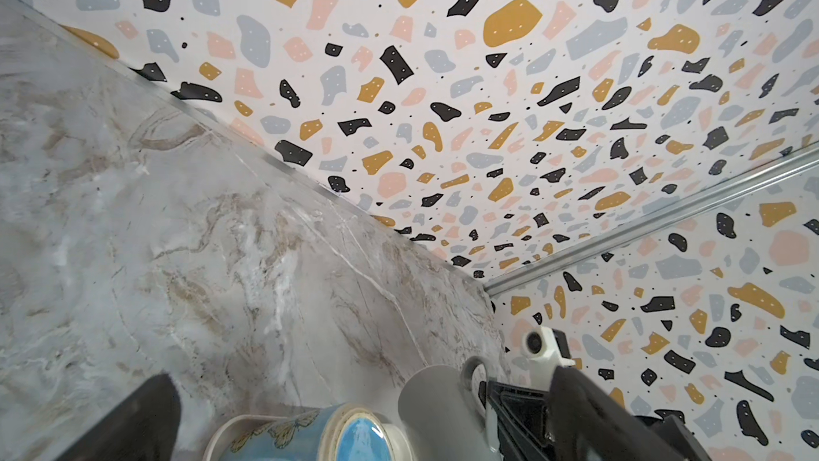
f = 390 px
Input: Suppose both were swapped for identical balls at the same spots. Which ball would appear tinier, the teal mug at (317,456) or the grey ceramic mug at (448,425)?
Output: The grey ceramic mug.
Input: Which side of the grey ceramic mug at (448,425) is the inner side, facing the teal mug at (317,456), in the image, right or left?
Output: Left.
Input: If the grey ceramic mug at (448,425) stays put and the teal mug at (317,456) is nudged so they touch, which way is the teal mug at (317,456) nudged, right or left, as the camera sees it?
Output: Right.
